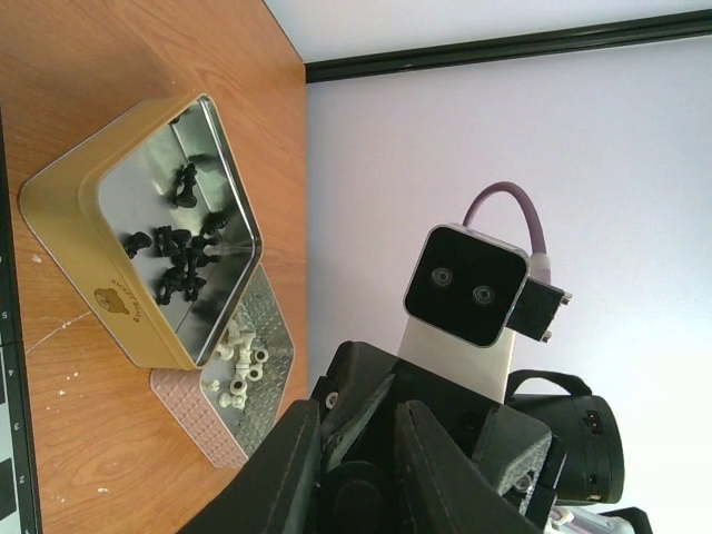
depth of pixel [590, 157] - 0.770 meters.
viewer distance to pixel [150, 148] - 0.389 meters.
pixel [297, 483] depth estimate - 0.064 meters.
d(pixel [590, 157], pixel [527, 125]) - 0.124 meters.
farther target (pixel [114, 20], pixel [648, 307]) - Pixel [648, 307].
